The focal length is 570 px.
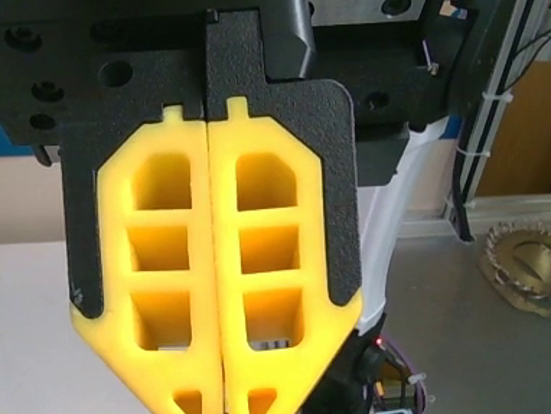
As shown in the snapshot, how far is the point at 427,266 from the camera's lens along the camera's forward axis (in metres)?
0.795

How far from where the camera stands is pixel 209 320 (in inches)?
3.79

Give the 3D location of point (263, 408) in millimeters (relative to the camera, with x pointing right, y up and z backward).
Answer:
(-2, -35, -97)

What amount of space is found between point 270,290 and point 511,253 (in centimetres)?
79.1

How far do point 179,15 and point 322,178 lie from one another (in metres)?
0.039

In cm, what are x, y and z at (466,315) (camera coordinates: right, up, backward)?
(23.8, -13.6, -72.6)

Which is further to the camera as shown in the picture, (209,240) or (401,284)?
(401,284)

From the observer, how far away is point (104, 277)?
9.6 centimetres

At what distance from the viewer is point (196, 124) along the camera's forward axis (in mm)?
101

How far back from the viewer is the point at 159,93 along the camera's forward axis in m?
0.104

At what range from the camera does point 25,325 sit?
0.666 meters

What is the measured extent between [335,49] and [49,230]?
2.531ft

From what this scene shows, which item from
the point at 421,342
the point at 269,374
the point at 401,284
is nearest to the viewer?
the point at 269,374

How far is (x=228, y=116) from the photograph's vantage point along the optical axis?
10.1 centimetres

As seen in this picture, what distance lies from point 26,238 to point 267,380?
32.11 inches

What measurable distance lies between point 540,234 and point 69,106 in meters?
0.843

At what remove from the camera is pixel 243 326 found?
0.096 metres

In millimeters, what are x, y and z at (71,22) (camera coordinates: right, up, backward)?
(-37, 34, -103)

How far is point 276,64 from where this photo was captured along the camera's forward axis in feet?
0.340

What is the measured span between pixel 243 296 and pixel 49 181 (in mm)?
740

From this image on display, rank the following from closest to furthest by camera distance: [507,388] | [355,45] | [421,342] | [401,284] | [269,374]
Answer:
[269,374], [355,45], [507,388], [421,342], [401,284]

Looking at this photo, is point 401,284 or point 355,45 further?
point 401,284
